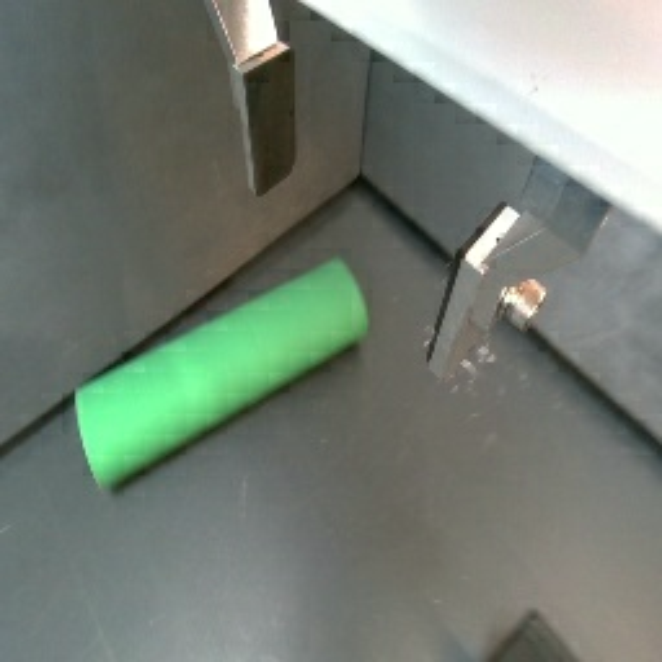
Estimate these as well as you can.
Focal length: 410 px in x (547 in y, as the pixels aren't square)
the depth at the surface at (386, 182) in inches? Answer in JSON. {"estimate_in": 11.9}
The surface at (267, 254) is how far from the camera in inches? Answer in JSON. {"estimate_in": 11.0}
Which is nearer to us in this shot, the surface at (146, 99) or the surface at (409, 104)? Answer in JSON. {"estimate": "surface at (146, 99)"}
How far away does the surface at (78, 598) sit from the point where this was shot in inches? Answer in JSON. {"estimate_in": 7.1}
